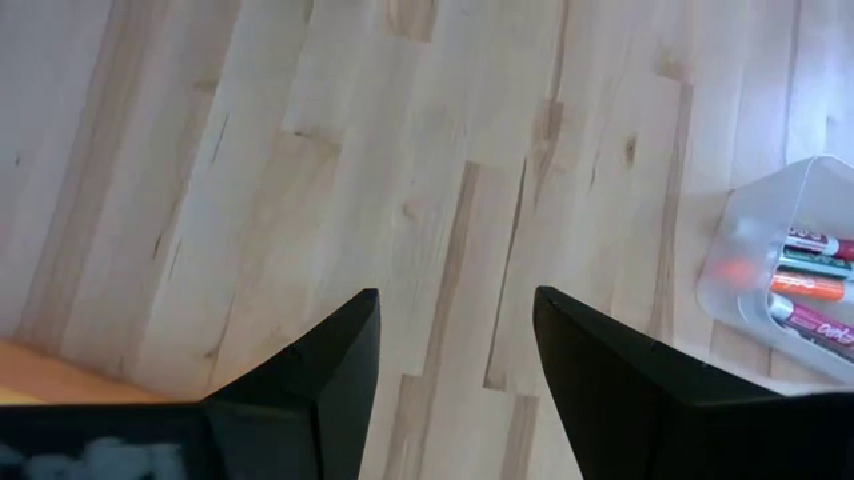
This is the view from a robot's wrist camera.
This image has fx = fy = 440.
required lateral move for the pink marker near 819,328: right
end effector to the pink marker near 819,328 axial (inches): 7.6
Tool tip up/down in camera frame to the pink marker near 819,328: down
